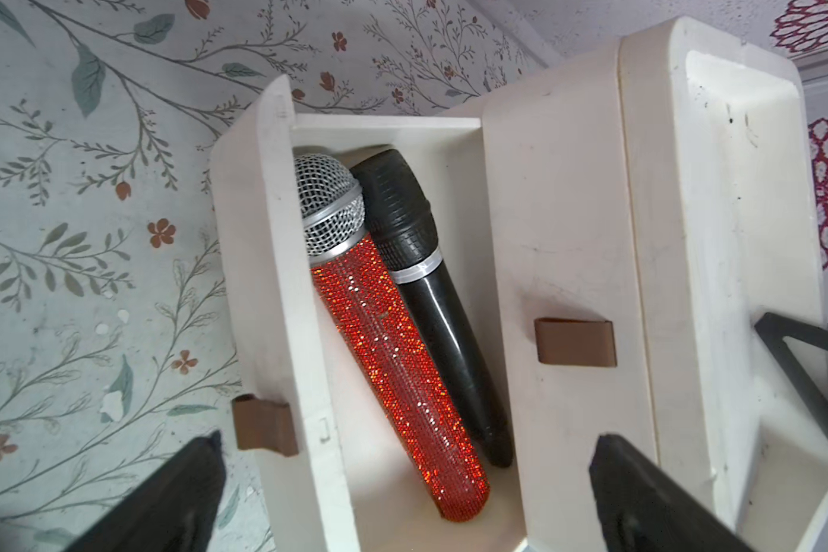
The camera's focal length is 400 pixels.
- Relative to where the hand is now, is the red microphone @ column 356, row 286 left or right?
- left
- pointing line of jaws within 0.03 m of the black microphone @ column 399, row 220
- yes
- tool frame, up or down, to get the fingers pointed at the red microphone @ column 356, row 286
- down
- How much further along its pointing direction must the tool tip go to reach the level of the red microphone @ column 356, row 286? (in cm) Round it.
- roughly 11 cm
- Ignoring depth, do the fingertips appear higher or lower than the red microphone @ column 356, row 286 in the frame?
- lower
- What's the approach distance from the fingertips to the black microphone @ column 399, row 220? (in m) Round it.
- roughly 0.13 m
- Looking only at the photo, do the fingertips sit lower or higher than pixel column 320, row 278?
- lower
